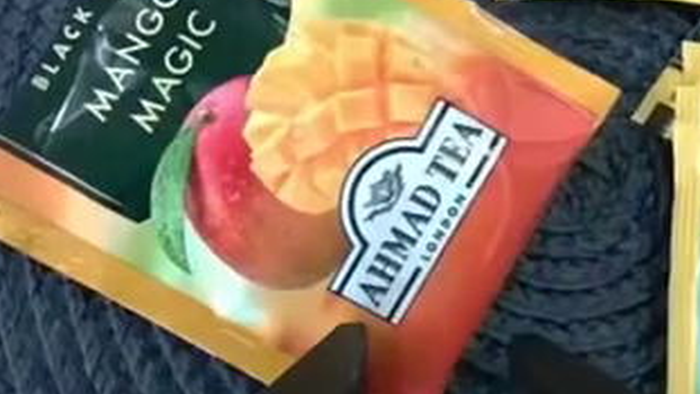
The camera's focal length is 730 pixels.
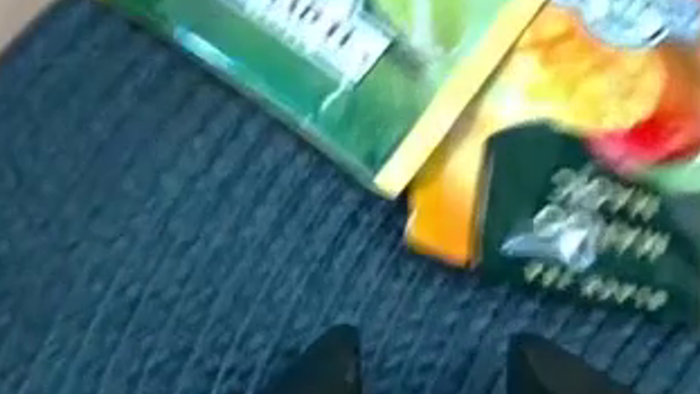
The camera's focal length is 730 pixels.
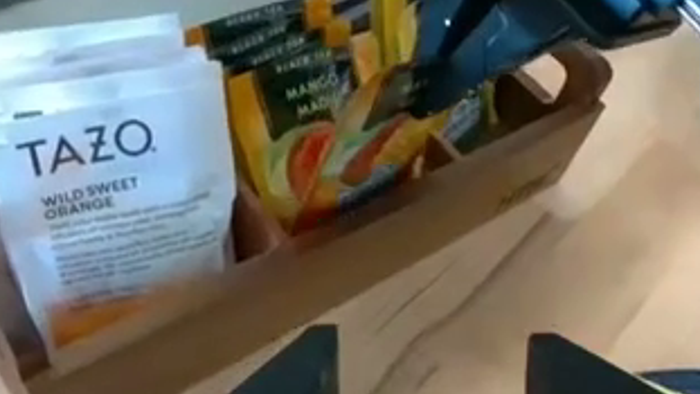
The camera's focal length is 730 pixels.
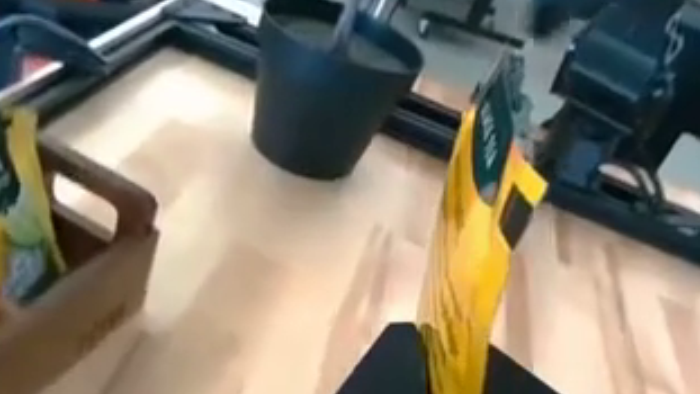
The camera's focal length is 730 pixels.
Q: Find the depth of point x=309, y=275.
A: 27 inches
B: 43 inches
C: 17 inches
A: C
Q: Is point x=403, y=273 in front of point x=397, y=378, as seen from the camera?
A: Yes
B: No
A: B
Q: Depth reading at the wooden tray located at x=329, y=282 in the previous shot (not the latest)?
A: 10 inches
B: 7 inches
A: A
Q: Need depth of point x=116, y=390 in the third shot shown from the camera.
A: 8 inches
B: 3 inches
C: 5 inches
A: A
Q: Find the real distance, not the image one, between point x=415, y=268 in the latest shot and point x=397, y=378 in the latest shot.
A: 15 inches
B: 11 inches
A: A
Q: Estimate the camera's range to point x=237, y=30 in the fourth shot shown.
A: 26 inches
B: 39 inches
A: A
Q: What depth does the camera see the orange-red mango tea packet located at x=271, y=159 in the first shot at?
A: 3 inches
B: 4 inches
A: B
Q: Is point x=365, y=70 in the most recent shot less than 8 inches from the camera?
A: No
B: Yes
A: A
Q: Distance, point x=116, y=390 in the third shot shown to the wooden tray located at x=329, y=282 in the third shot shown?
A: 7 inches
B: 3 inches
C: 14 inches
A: B
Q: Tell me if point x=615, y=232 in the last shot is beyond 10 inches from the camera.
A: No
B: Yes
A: B
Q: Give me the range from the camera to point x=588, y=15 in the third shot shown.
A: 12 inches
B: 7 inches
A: B
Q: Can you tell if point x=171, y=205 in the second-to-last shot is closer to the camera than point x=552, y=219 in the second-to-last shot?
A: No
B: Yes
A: B
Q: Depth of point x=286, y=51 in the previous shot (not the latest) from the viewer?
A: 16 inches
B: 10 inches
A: B
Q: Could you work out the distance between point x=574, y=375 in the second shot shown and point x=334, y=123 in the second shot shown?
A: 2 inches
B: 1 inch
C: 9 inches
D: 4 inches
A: A
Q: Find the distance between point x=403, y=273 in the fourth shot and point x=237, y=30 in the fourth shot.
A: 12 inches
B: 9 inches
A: A
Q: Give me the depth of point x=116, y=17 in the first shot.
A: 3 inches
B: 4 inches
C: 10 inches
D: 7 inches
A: B
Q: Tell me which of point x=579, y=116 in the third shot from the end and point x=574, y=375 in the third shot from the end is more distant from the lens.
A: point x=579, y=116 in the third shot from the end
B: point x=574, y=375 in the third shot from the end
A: A
